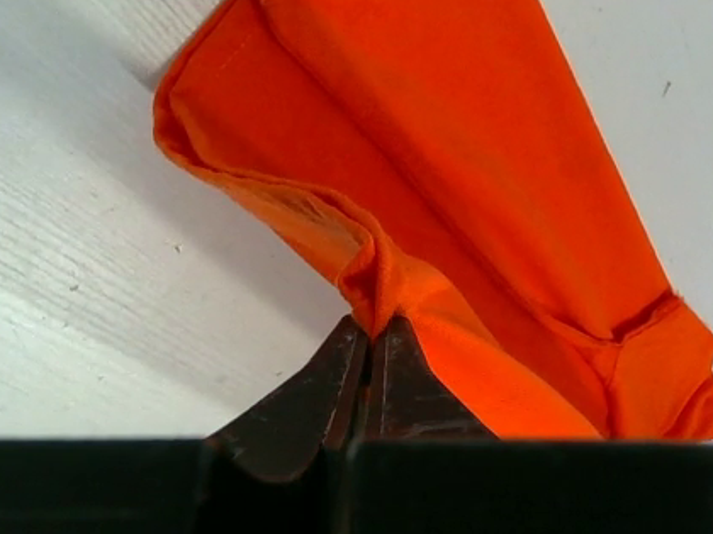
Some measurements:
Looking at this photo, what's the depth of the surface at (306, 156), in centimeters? 29 cm
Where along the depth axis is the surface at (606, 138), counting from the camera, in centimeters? 40 cm
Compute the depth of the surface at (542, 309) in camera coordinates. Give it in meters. 0.42 m
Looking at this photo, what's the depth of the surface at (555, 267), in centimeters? 41 cm
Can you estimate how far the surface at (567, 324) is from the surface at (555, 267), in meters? 0.06 m
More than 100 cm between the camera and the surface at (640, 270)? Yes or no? no
